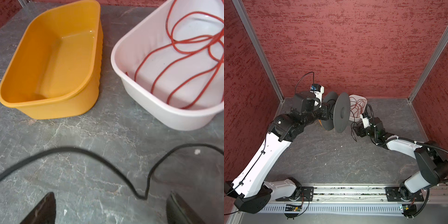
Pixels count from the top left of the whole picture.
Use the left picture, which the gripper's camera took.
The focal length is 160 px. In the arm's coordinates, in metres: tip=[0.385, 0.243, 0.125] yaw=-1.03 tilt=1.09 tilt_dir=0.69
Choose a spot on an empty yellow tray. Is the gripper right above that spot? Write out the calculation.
Empty yellow tray: pixel (57, 107)
Where the gripper would land: (132, 214)
Offset right in the image ≈ -0.091 m
Offset up in the image ≈ 0.126 m
Image right, in the arm's axes = (cos(yaw), sin(yaw)) = (cos(-1.03), sin(-1.03)) = (0.515, -0.857)
Image up, in the arm's axes = (-sin(yaw), cos(yaw)) = (0.857, 0.515)
Move = offset right × image right + offset up × image up = -0.091 × (0.515, -0.857) + 0.126 × (0.857, 0.515) = (0.061, 0.143) m
Goal = tip + move = (0.385, 0.243) + (0.061, 0.143) = (0.446, 0.386) m
Distance to move = √(0.061² + 0.143²) = 0.155 m
Lined up (within 0.02 m)? 0.155 ≥ 0.02, so no
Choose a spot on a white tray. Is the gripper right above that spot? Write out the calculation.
White tray: pixel (189, 119)
Where the gripper would land: (132, 214)
Offset right in the image ≈ 0.076 m
Offset up in the image ≈ 0.076 m
Image right, in the arm's axes = (cos(yaw), sin(yaw)) = (cos(-1.03), sin(-1.03)) = (0.515, -0.857)
Image up, in the arm's axes = (-sin(yaw), cos(yaw)) = (0.857, 0.515)
Move = offset right × image right + offset up × image up = 0.076 × (0.515, -0.857) + 0.076 × (0.857, 0.515) = (0.104, -0.026) m
Goal = tip + move = (0.385, 0.243) + (0.104, -0.026) = (0.489, 0.217) m
Distance to move = √(0.104² + (-0.026)²) = 0.107 m
Lined up (within 0.02 m)? 0.107 ≥ 0.02, so no
